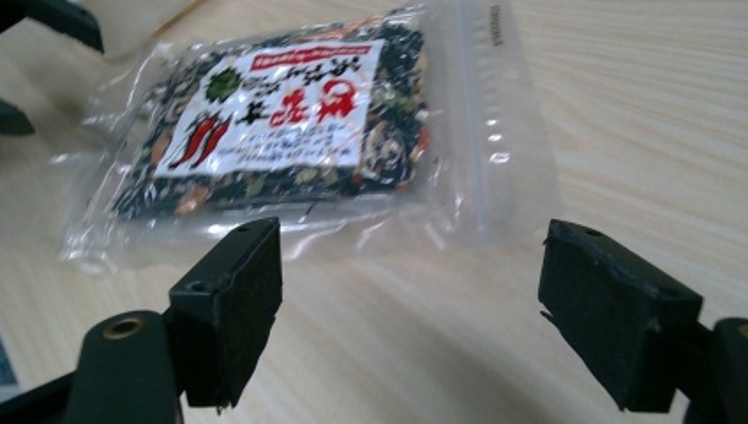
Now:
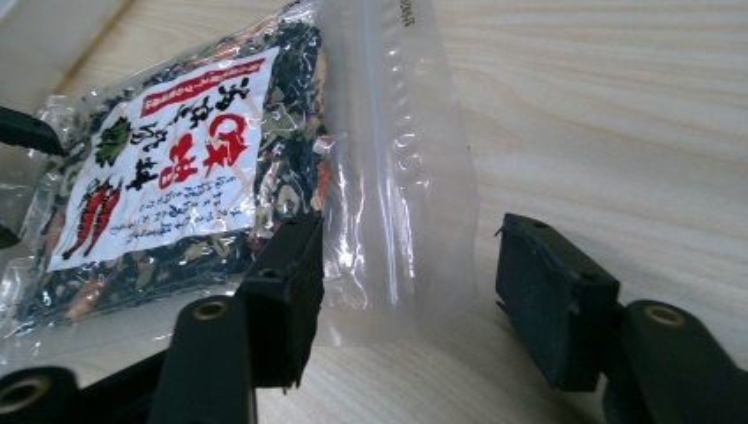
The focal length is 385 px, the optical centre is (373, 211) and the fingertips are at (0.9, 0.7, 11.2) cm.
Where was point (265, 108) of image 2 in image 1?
[374, 82]
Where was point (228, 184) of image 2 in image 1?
[339, 130]
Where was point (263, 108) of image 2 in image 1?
[372, 81]
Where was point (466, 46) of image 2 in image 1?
[539, 70]
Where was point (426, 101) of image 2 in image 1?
[509, 100]
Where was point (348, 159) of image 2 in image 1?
[444, 128]
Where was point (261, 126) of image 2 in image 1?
[371, 94]
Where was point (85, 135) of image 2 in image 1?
[191, 76]
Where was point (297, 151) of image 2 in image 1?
[400, 117]
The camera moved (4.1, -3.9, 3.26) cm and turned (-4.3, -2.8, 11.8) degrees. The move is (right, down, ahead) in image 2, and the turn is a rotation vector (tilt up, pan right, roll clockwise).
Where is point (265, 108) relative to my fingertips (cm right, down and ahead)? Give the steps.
In image 1: (374, 82)
Lens distortion: small
With the camera's turn undone = (374, 82) rotated by (4.3, 2.8, -11.8) degrees = (363, 50)
Shift in x = 363 - 265 = 98 px
Pixels from centre = 363 - 373 = -10 px
Depth = (focal length * move right - pixels from centre * move ahead) / shift = (385 * 4.1 - (-10) * 3.26) / 98 = (1578.5 - (-32.6)) / 98 = 1611.1 / 98 = 16.4 cm
Right of the camera = (x - centre x) * depth / focal length = (265 - 373) * 16.4 / 385 = -4.6 cm
Down from the camera = (y - centre y) * depth / focal length = (108 - 211) * 16.4 / 385 = -4.4 cm
From the fingertips = (right, down, depth) - fingertips = (-4.6, -4.4, 16.4) - (0.9, 0.7, 11.2) = (-5.5, -5.1, 5.2) cm
Between the fingers? no
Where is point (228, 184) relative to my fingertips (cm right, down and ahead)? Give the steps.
In image 1: (339, 130)
Lens distortion: small
With the camera's turn undone = (339, 130) rotated by (4.3, 2.8, -11.8) degrees = (338, 107)
Shift in x = 338 - 228 = 110 px
Pixels from centre = 338 - 373 = -35 px
Depth = (focal length * move right - pixels from centre * move ahead) / shift = (385 * 4.1 - (-35) * 3.26) / 110 = (1578.5 - (-114.1)) / 110 = 1692.6 / 110 = 15.4 cm
Right of the camera = (x - centre x) * depth / focal length = (228 - 373) * 15.4 / 385 = -5.8 cm
Down from the camera = (y - centre y) * depth / focal length = (184 - 211) * 15.4 / 385 = -1.1 cm
From the fingertips = (right, down, depth) - fingertips = (-5.8, -1.1, 15.4) - (0.9, 0.7, 11.2) = (-6.7, -1.8, 4.2) cm
Between the fingers? no
